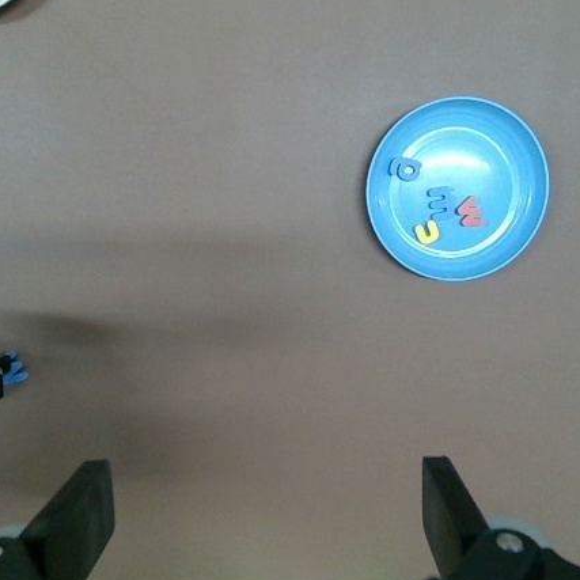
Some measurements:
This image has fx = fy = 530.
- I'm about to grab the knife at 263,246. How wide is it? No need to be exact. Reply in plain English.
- I can't find the knife in this picture.
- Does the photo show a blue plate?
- Yes.
